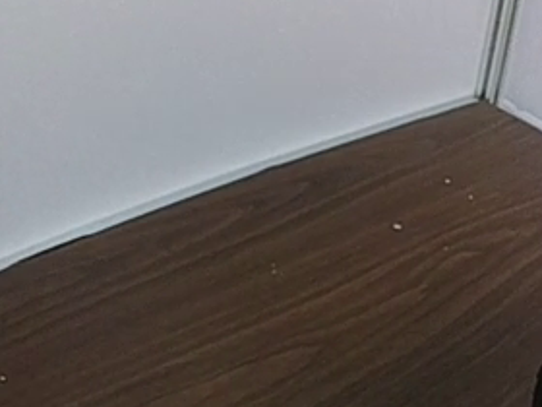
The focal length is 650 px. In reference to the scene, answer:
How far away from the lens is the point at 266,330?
0.52 m

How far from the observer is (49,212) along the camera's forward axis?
62.4 centimetres

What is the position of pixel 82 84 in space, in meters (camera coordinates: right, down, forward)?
(-0.176, -0.111, 0.586)

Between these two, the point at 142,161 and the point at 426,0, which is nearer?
the point at 142,161

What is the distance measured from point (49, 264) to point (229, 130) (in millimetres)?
243

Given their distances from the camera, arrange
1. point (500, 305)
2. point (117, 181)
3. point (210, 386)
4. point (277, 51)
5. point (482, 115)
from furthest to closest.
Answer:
point (482, 115) → point (277, 51) → point (117, 181) → point (500, 305) → point (210, 386)

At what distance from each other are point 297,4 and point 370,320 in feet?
1.15

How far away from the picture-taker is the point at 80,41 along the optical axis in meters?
0.57

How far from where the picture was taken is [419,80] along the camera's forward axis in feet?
2.80

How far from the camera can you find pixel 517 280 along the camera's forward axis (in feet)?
1.86

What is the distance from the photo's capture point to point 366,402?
455 millimetres

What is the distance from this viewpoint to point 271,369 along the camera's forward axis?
483mm

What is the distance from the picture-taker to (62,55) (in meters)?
0.56

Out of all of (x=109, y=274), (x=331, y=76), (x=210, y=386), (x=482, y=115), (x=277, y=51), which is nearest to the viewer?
(x=210, y=386)

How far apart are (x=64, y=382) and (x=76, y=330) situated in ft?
0.19

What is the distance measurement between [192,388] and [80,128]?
278 mm

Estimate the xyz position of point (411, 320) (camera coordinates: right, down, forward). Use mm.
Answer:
(116, 97, 526)

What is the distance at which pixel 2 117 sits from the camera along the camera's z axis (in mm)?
553

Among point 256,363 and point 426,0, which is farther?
point 426,0

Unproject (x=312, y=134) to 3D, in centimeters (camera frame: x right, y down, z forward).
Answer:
(4.9, -8.3, 78.1)

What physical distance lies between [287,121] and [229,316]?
0.30 meters

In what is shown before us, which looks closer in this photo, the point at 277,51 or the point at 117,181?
the point at 117,181

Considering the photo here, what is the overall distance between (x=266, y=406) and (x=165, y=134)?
0.32 m
